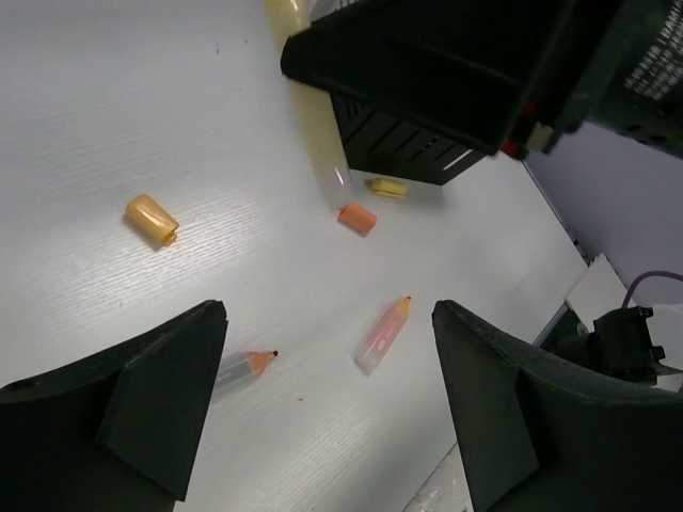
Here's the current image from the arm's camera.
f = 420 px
Of the point at column 524, row 222 and the point at column 463, row 421, the camera is closer to the point at column 463, row 421.
Between the point at column 152, row 351 and the point at column 407, row 398, the greater distance from the camera belongs to the point at column 407, row 398.
From where the picture was taken, the point at column 108, row 488 is about 3.0in away.
The camera sees the point at column 304, row 173 at a depth of 18.3in.
